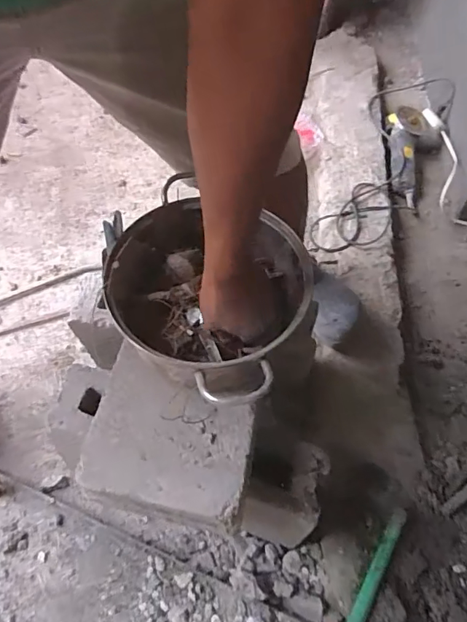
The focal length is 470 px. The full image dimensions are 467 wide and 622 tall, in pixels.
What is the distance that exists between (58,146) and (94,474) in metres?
0.998

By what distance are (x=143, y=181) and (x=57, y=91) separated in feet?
1.559

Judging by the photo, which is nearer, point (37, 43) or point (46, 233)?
point (37, 43)

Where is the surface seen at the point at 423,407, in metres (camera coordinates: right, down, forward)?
(0.359, 0.179, 0.900)

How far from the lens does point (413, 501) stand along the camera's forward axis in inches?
31.20

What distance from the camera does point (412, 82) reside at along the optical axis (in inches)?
59.09

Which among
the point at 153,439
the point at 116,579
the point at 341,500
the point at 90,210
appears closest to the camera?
the point at 153,439

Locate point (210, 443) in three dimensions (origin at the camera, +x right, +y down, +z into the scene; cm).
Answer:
(-2.7, 15.2, 56.4)

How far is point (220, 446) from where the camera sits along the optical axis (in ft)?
1.848

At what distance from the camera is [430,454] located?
2.783 ft

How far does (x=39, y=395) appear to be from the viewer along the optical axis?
35.22 inches

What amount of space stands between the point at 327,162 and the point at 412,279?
369 mm

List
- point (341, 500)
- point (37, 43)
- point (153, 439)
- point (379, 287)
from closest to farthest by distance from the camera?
point (37, 43), point (153, 439), point (341, 500), point (379, 287)

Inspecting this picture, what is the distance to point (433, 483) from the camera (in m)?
0.810

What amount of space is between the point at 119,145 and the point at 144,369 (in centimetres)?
86.6

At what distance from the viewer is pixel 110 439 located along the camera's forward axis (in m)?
0.567

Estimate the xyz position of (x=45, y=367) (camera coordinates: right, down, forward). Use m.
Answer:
(-0.362, 0.105, 0.926)

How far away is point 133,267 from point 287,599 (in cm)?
52.7

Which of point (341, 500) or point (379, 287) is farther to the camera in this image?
point (379, 287)

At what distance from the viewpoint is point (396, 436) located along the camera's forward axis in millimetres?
852

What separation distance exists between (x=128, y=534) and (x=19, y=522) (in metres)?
0.167

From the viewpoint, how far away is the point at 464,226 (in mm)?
1143
